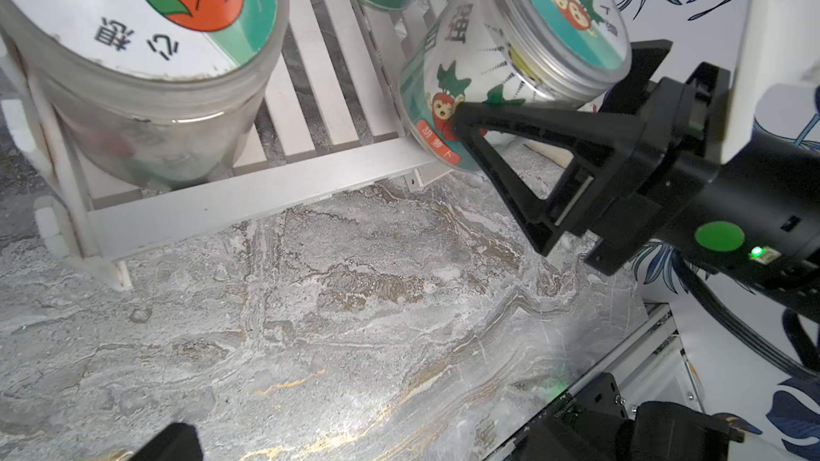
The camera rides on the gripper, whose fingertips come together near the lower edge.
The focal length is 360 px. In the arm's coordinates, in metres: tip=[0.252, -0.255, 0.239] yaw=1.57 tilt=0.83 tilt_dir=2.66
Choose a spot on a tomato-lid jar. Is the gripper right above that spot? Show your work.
Tomato-lid jar: at (134, 20)
Going straight down, the gripper lands at: (237, 371)
Gap right in the image ≈ -0.067 m
Gap up in the image ≈ 0.106 m
Image right, in the arm's axes = (cos(yaw), sin(yaw)) = (cos(1.57), sin(1.57)) = (0.001, 1.000)
Image up, in the arm's axes = (-sin(yaw), cos(yaw)) = (-1.000, 0.001)
Move = gap right × image right + gap up × image up = -0.067 × (0.001, 1.000) + 0.106 × (-1.000, 0.001) = (-0.106, -0.067) m
New position = tip + move = (0.252, -0.255) + (-0.106, -0.067) = (0.146, -0.322) m
Length of the move = √((-0.106)² + (-0.067)²) = 0.125 m
Lined up (within 0.02 m)? 0.125 ≥ 0.02, so no
